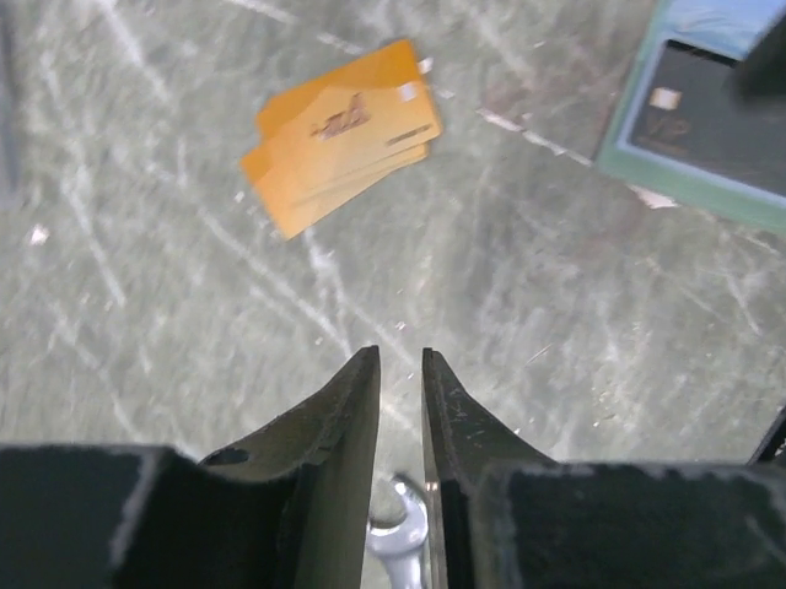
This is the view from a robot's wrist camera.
**Distance from the black card at pixel (747, 141) to the orange-gold credit card at pixel (353, 117)?
Options: 204 mm | 934 mm | 339 mm | 563 mm**
204 mm

**What does the orange-gold credit card at pixel (353, 117) measure lengthwise?
Options: 94 mm | 44 mm**
94 mm

**the orange-gold credit card at pixel (353, 117) how wide
Options: 83 mm | 55 mm**
55 mm

